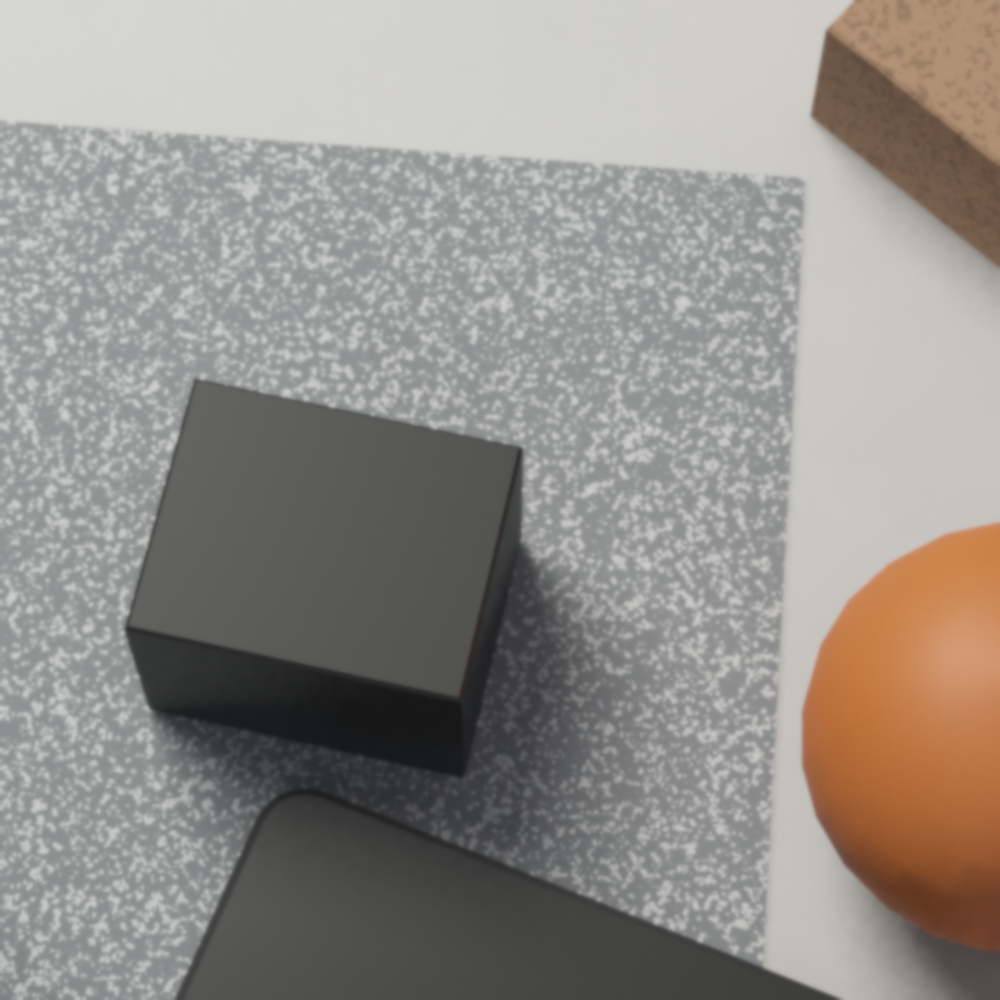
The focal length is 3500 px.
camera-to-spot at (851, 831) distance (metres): 0.656
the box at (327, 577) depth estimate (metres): 0.669
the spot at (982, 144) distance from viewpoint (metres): 0.715
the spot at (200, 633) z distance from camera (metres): 0.665
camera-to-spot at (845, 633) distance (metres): 0.662
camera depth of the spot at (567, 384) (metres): 0.740
